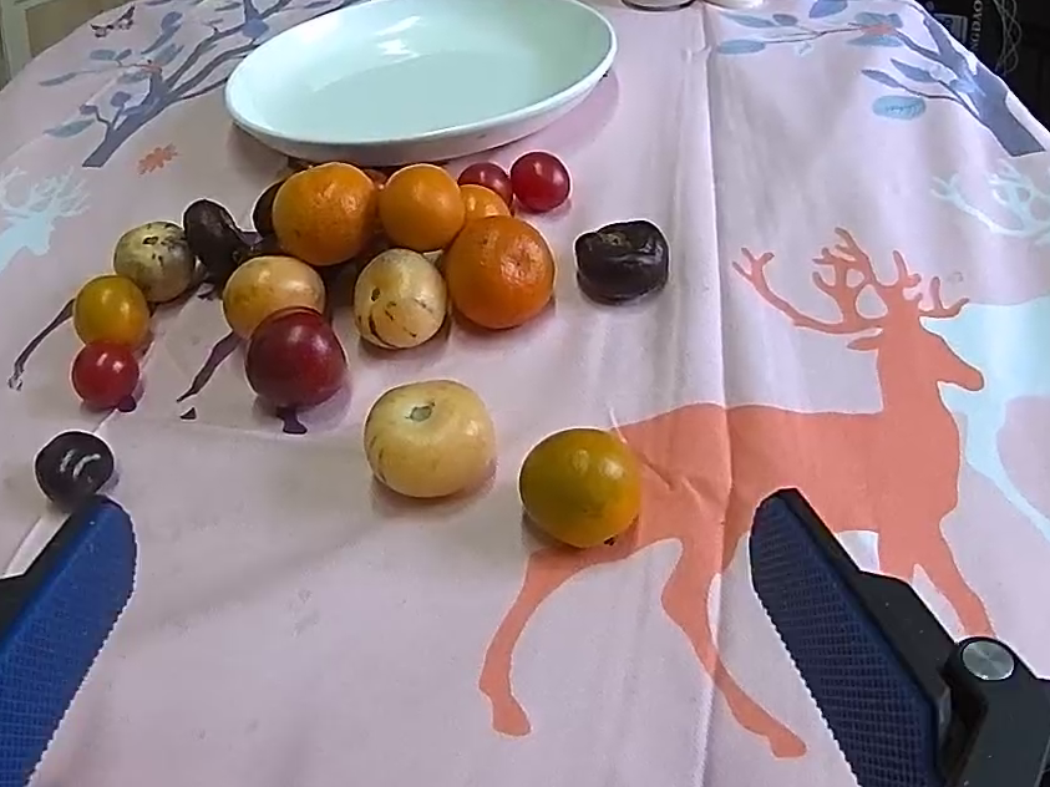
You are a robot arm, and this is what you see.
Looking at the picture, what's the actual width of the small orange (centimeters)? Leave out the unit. 3.8
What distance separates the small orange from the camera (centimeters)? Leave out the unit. 22.3
